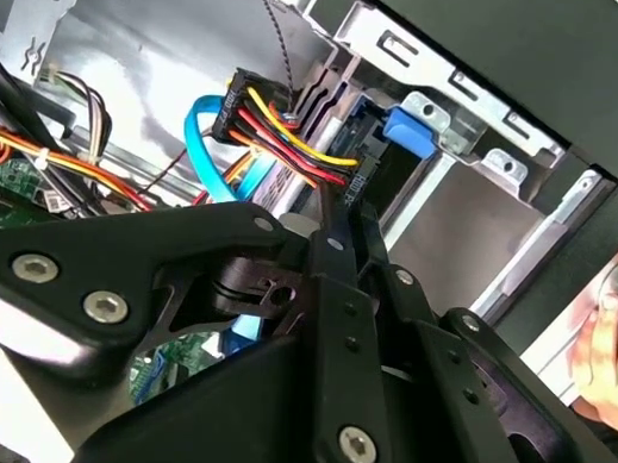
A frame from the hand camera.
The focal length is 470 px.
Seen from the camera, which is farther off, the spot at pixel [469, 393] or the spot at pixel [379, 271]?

The spot at pixel [379, 271]

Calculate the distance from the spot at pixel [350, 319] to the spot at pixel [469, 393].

1.0 inches

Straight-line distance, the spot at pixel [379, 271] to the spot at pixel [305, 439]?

2.9 inches

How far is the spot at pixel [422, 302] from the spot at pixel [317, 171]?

2.5 inches

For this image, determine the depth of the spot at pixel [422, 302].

4.7 inches

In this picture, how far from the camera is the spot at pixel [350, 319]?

3.6 inches

